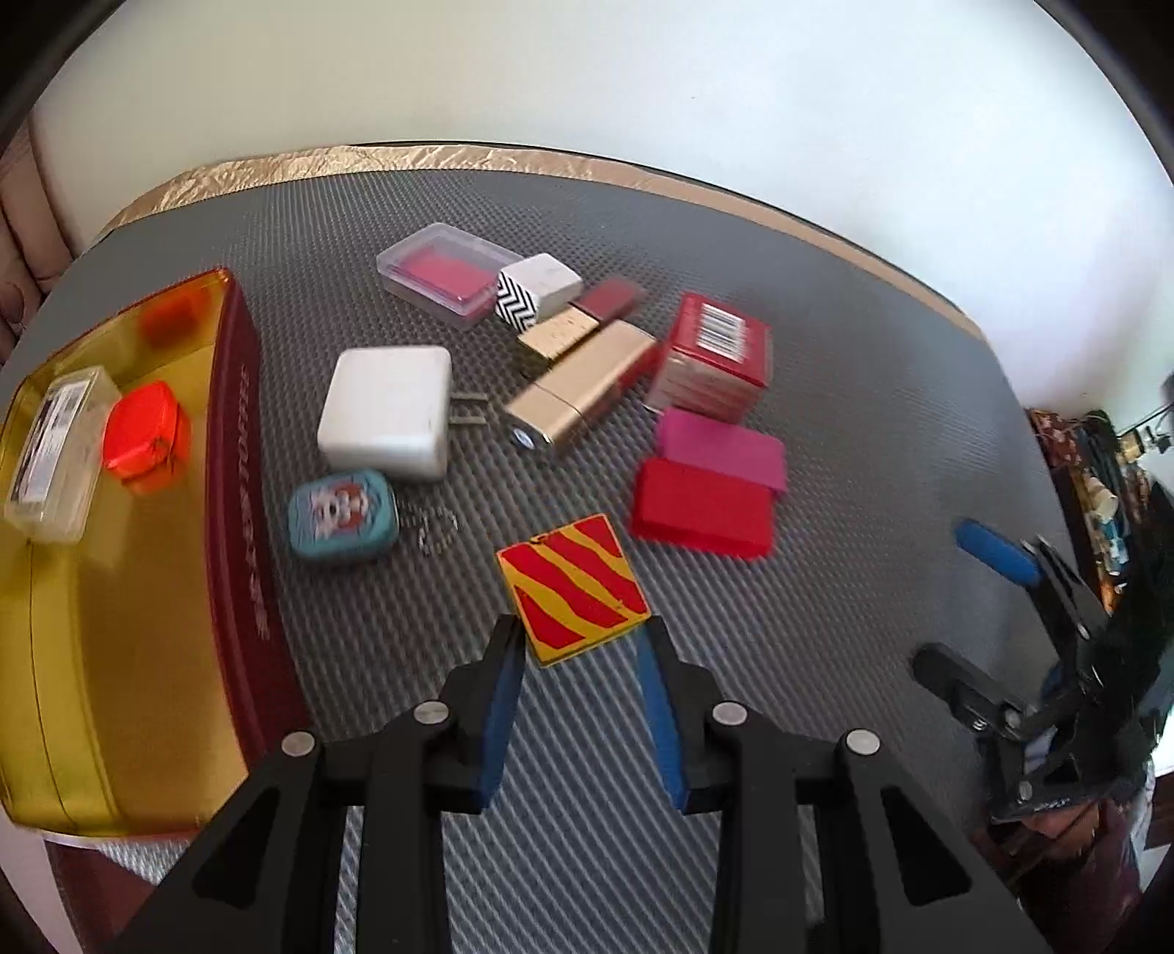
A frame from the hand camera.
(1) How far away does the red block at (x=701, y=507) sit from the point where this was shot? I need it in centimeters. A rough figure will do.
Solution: 18 centimeters
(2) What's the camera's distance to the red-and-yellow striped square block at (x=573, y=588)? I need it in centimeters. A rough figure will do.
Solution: 12 centimeters
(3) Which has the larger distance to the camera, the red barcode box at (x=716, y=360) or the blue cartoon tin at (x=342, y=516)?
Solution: The red barcode box
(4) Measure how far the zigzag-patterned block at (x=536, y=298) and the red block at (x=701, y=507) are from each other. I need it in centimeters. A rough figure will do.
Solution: 12 centimeters
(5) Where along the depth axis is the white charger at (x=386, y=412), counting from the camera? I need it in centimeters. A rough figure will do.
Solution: 15 centimeters
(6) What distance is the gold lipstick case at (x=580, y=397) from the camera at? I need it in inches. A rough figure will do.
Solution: 7 inches
